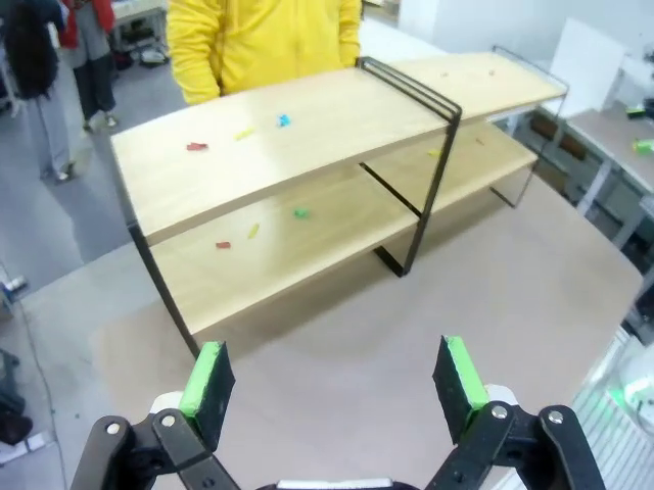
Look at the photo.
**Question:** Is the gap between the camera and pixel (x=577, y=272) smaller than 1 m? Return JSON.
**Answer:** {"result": true}

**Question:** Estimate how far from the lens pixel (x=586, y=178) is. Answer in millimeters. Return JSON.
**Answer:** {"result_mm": 2622}

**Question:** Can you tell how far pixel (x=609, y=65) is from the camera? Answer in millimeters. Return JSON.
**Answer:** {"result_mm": 1500}

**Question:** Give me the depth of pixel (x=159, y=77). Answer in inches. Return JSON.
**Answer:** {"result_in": 120.8}

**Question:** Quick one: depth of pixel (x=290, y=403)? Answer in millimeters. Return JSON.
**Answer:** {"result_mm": 542}

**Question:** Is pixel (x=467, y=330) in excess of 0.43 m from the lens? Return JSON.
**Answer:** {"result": true}

